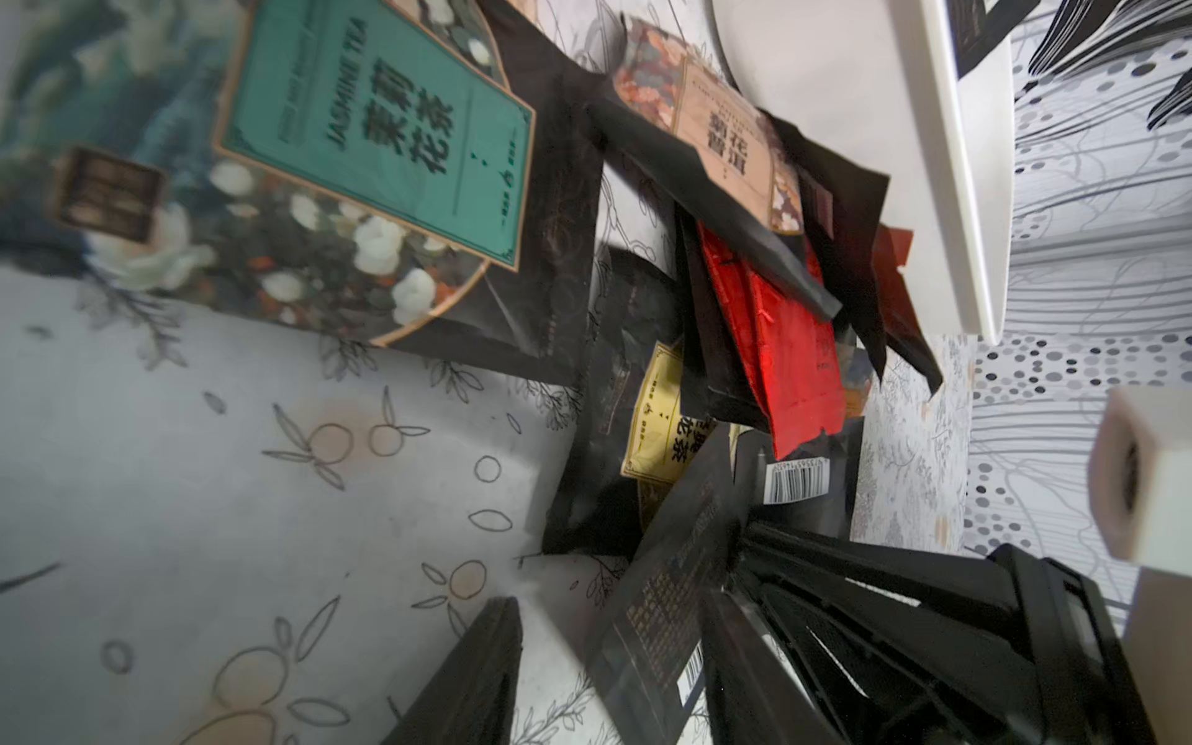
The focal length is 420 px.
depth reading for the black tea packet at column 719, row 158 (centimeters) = 11
